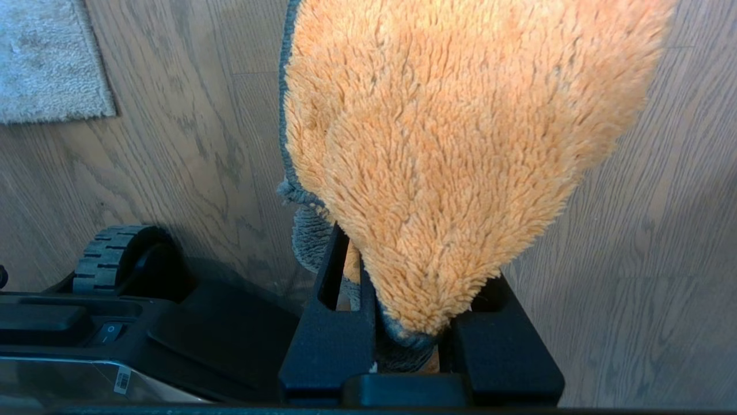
point <677, 142> camera distance - 42.9 cm
larger camera distance point <688, 368> or point <620, 206> - point <688, 368>
point <120, 236> depth estimate - 45.2 cm
depth reading for point <701, 295> - 52.8 cm
measured depth of point <125, 57> - 42.2 cm
point <173, 306> distance from viewpoint - 36.9 cm
